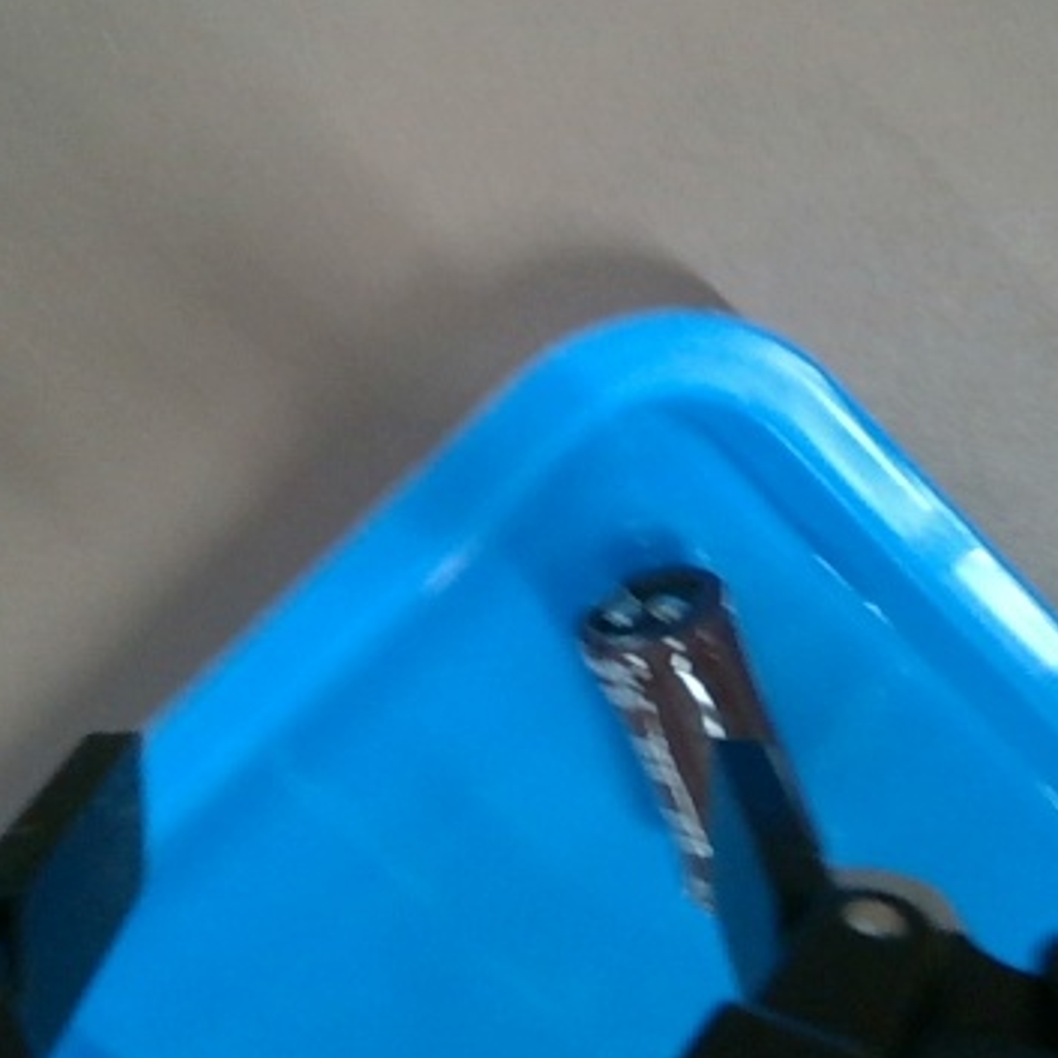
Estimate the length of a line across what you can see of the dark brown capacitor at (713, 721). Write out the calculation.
Real size ≈ 2.5 cm
Edges: (639, 755), (759, 701)
Size in the image = sqrt((759 - 639)^2 + (755 - 701)^2) = 132 px
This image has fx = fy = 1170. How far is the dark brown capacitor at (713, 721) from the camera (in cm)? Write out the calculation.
Depth = focal length * real size / size in the image = 1170 * 2.5 / 132 = 22.2 cm
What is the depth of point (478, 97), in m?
0.211
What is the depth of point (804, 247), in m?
0.218
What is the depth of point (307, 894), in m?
0.244
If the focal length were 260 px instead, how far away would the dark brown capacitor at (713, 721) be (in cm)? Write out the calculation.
Depth = focal length * real size / size in the image = 260 * 2.5 / 132 = 4.9 cm
